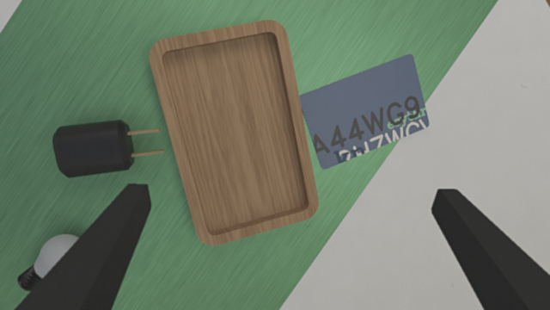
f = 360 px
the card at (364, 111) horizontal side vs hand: right
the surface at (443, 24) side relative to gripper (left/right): right
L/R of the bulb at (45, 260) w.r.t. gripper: left
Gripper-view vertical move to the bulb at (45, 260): down
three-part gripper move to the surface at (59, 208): 13.5 centimetres to the left, 6.8 centimetres down, 7.7 centimetres forward
